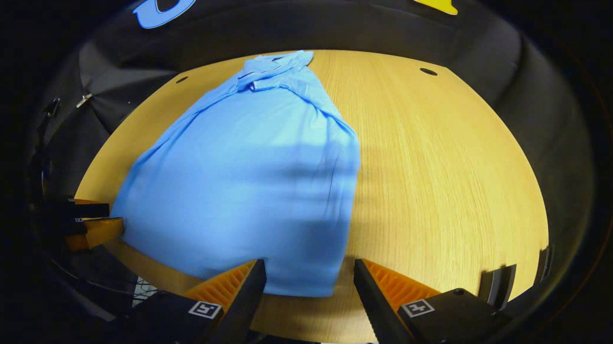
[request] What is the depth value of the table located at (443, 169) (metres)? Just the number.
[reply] 0.186
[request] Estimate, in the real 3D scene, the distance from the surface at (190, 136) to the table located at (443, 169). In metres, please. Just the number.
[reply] 0.361
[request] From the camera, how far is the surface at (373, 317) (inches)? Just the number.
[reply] 2.9
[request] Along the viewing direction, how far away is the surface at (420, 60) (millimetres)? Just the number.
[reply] 475
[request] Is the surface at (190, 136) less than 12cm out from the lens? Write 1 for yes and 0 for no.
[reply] 0
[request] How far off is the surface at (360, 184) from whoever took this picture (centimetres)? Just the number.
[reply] 18.4
